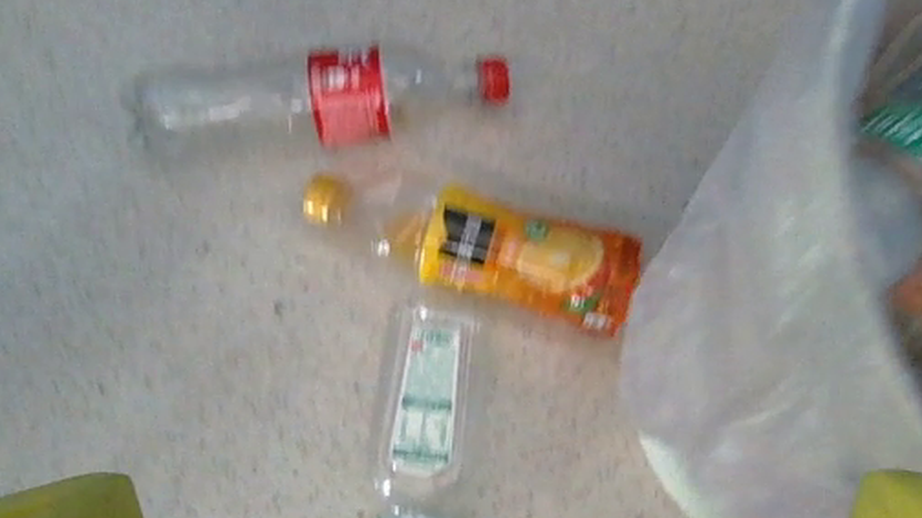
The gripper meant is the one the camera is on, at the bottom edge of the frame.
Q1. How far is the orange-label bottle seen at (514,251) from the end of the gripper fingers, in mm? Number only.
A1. 318

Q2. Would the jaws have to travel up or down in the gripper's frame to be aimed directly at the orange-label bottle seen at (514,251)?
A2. down

